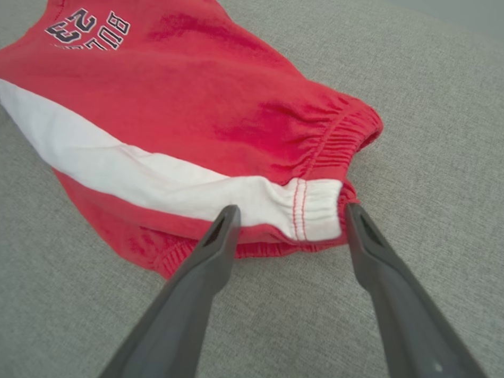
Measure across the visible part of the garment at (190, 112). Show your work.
Physical size ≈ 16.8 cm
Opposite edges: (104, 239), (246, 31)
Size in the image = √((246 - 104)² + (239 - 31)²) = 252 px
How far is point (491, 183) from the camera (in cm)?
17.3
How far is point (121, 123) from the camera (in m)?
0.154
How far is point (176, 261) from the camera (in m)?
0.132
